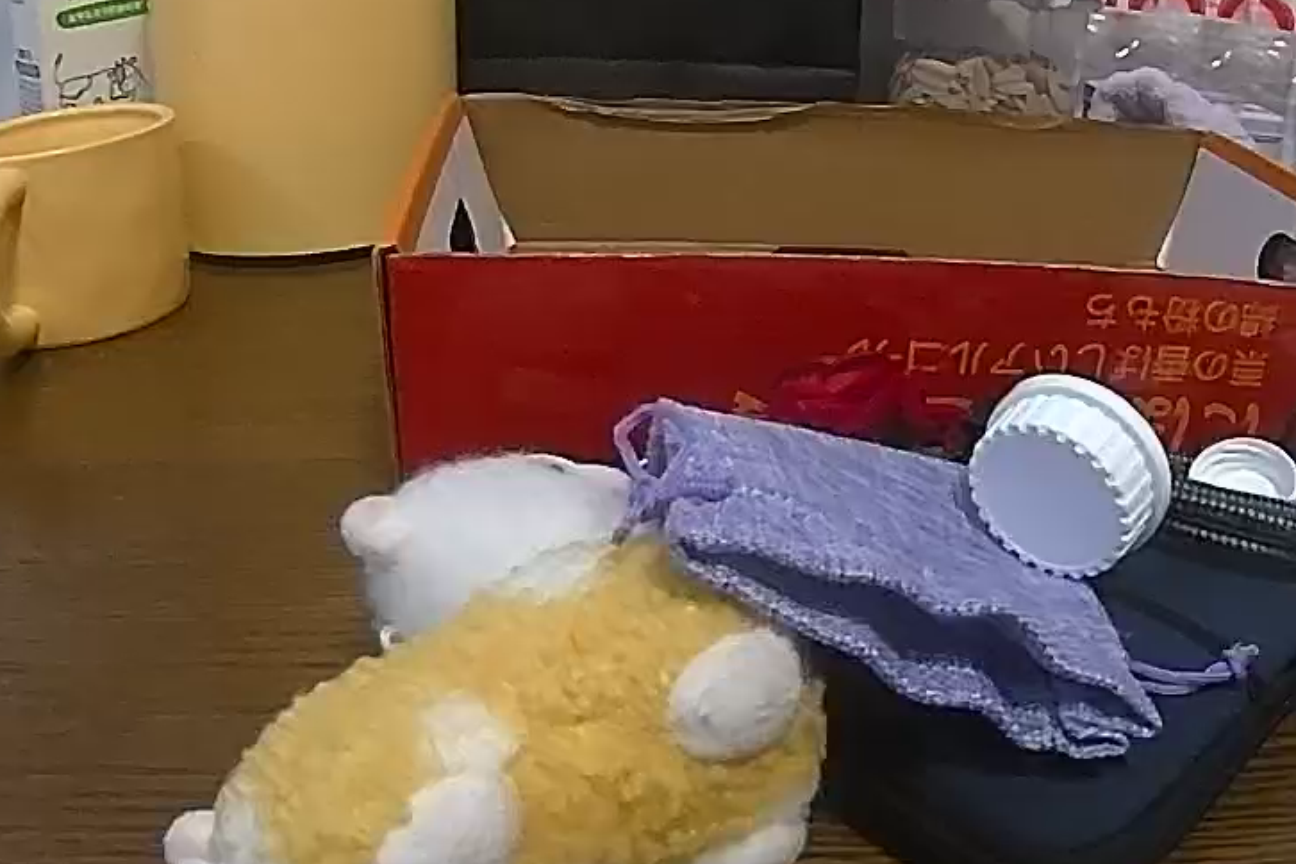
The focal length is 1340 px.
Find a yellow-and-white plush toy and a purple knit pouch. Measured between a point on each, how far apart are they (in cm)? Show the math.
Yellow-and-white plush toy: pixel (522, 779), depth ≈ 19.4 cm
Purple knit pouch: pixel (879, 564), depth ≈ 21.2 cm
Offset in the image plane ≈ 6.3 cm
Depth offset = 21.2 − 19.4 = 1.8 cm
Distance = √(offset in the image plane² + depth offset²) = √(6.3² + 1.8²) = 6.6 cm
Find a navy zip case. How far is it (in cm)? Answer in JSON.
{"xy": [1075, 779], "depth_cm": 22.7}
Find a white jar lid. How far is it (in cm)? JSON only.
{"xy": [1070, 475], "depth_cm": 25.2}
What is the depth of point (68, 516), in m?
0.350
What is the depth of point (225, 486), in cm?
36.9
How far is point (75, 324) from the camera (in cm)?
46.0
